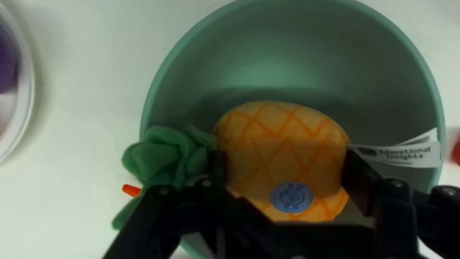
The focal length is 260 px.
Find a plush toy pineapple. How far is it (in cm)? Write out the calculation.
Position in the image: (283, 142)
Edges: (229, 160), (343, 162)
Span in the image = sqrt((343 - 229)^2 + (162 - 160)^2) = 114 px
Actual span ≈ 6.5 cm
Distance from the camera = focal length * actual span / span in the image = 260 * 6.5 / 114 = 14.8 cm
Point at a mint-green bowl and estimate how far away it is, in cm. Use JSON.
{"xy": [313, 53], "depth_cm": 18.7}
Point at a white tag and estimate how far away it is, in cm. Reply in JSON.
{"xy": [415, 153], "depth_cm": 14.5}
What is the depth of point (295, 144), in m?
0.146
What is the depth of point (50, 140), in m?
0.230
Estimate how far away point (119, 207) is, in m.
0.239
